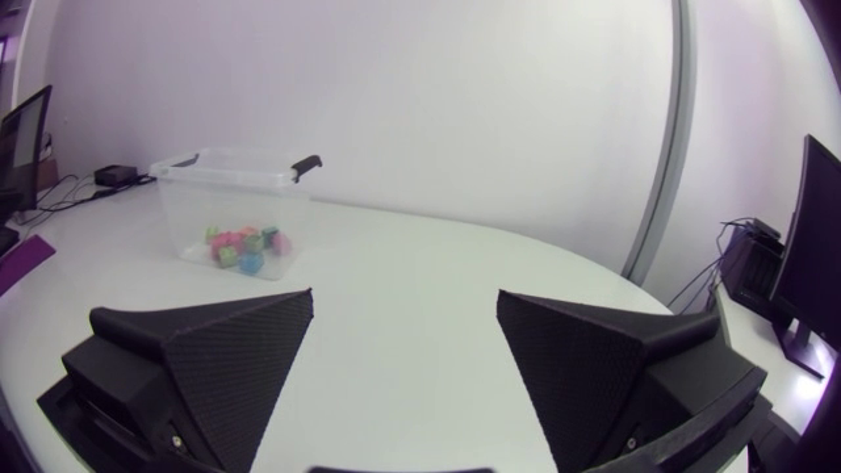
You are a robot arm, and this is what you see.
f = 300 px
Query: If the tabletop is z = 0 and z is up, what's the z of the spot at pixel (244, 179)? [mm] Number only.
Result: 171
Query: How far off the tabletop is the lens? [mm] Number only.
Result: 276
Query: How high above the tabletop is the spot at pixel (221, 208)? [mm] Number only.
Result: 116
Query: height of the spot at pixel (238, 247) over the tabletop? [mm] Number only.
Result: 50
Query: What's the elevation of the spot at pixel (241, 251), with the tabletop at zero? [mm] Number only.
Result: 45
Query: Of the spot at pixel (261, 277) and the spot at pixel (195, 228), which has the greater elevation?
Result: spot at pixel (195, 228)
